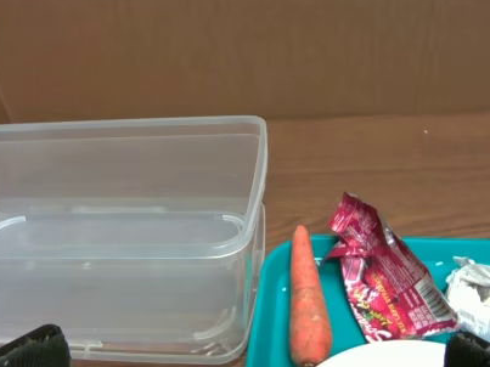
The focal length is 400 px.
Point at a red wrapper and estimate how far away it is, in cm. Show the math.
Location: (400, 309)
Edges: (346, 294), (413, 253)
Size in pixels = sqrt((413 - 346)**2 + (294 - 253)**2) = 79 px
Actual size ~ 5.7 cm
Depth = focal length * actual size / size in pixels = 400 * 5.7 / 79 = 28.9 cm
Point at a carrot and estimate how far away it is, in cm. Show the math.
Location: (309, 322)
Edges: (291, 297), (324, 297)
Size in pixels = 324 - 291 = 33 px
Actual size ~ 2.3 cm
Depth = focal length * actual size / size in pixels = 400 * 2.3 / 33 = 27.9 cm
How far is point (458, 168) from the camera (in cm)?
46.3
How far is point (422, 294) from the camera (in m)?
0.269
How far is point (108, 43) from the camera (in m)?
0.570
